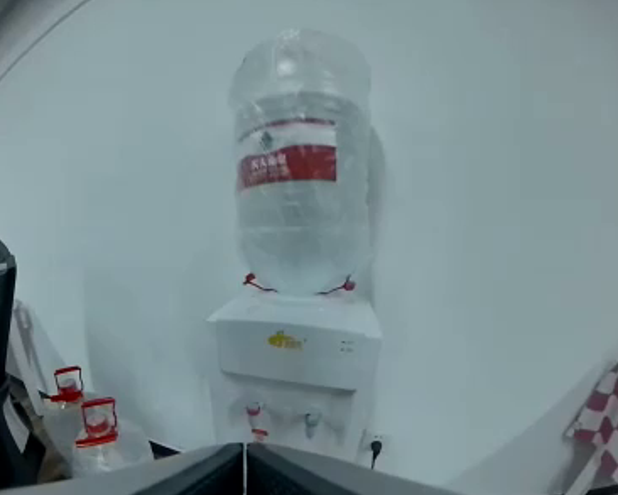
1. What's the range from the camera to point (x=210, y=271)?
66.6 centimeters.
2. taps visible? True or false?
True.
